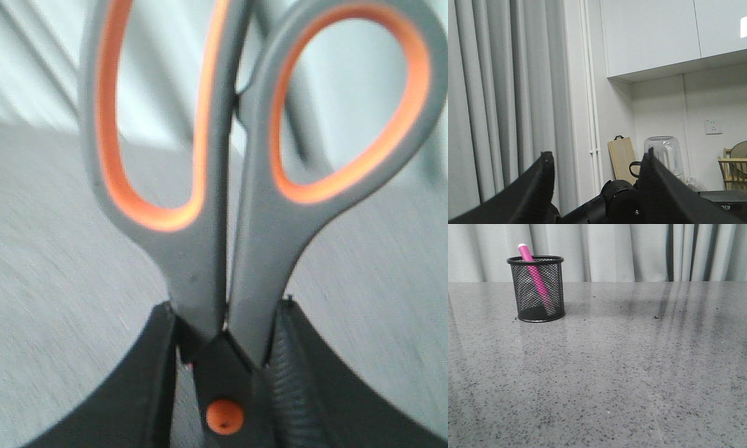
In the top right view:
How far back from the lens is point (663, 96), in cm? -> Close to 155.1 centimeters.
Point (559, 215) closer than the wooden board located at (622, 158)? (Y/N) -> Y
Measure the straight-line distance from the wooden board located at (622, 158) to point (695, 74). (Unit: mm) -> Approximately 704 millimeters.
